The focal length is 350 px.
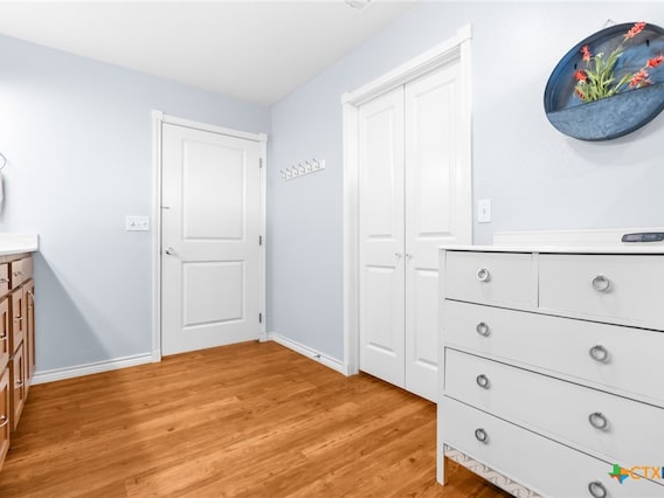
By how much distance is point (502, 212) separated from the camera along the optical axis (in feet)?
5.56

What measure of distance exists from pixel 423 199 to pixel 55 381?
2874 mm

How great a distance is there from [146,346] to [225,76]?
93.6 inches

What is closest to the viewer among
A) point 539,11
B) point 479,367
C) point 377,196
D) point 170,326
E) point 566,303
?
point 566,303

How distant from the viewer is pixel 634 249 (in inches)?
36.7

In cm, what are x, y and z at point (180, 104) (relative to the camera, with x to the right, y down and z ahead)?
(-134, -128, 310)

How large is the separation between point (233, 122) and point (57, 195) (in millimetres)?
1578

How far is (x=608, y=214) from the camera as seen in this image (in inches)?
52.5

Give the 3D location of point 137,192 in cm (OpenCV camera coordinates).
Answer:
(-160, -47, 289)

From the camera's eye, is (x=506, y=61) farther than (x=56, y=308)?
No

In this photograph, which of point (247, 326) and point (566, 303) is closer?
point (566, 303)

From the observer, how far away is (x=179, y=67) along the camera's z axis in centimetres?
283

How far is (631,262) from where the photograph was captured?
3.12 feet

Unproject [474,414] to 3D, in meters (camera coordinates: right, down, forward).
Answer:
(0.54, 0.63, 1.32)

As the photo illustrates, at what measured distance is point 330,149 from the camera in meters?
2.81

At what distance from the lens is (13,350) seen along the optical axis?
5.46 feet

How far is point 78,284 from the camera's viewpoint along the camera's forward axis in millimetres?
2636

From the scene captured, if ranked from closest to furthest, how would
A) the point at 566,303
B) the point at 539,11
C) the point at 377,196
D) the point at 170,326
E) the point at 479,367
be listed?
the point at 566,303 < the point at 479,367 < the point at 539,11 < the point at 377,196 < the point at 170,326

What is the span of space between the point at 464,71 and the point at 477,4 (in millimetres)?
324

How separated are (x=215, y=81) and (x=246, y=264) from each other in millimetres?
1689

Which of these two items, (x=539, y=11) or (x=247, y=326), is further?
(x=247, y=326)

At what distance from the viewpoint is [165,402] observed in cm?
218

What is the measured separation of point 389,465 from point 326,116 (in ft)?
8.04
